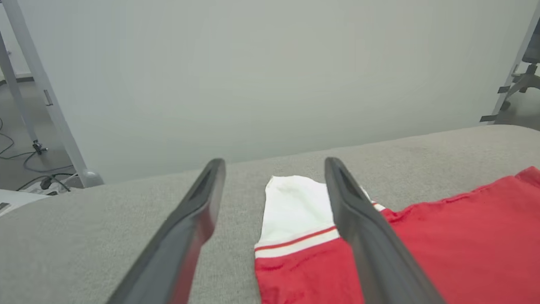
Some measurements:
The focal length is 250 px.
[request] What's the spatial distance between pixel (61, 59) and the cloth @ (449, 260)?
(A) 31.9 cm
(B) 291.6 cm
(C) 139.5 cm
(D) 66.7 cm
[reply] D
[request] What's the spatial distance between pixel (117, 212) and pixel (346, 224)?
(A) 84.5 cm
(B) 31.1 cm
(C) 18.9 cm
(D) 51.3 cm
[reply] B
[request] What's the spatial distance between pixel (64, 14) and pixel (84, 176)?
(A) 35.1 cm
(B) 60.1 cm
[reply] A
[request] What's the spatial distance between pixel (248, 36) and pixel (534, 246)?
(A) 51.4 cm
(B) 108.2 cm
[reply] A
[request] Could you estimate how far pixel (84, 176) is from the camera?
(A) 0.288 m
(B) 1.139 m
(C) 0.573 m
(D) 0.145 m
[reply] C
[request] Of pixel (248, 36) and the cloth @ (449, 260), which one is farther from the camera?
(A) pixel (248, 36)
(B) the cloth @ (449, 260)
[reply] A
